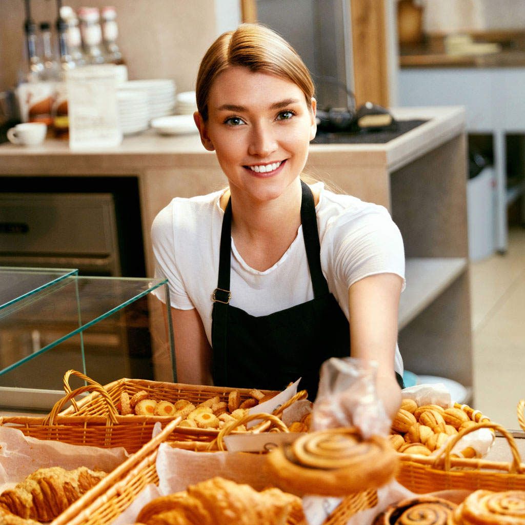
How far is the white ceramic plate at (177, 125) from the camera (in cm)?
239.3
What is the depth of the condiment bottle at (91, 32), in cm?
252.5
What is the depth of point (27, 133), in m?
2.402
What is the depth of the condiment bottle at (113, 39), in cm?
261.7
